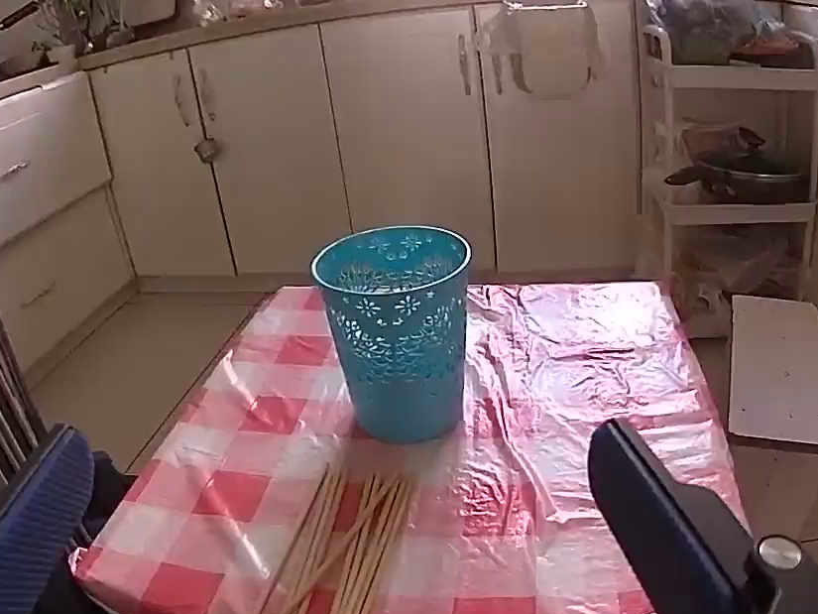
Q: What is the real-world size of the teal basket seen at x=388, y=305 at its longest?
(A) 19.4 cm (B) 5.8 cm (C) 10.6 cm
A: A
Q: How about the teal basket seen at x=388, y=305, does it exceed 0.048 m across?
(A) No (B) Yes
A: B
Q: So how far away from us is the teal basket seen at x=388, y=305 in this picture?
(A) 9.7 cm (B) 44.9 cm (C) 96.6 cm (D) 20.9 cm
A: B
